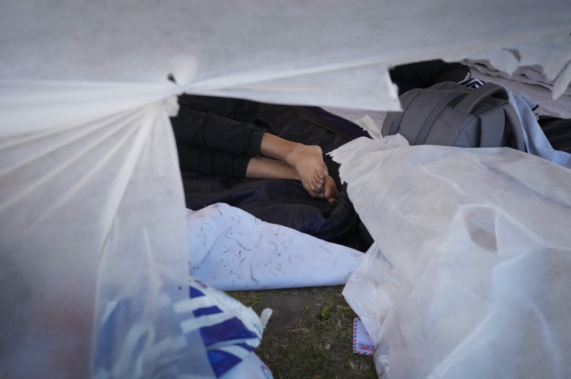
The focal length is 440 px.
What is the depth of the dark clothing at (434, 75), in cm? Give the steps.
Endpoints: (392, 82), (467, 65)
Physical span ≈ 36.8 cm
Span in pixels = √((467 − 392)² + (82 − 65)²) = 77 px
Depth = focal length × physical span ÷ span in pixels = 440 × 36.8 ÷ 77 = 210.3 cm
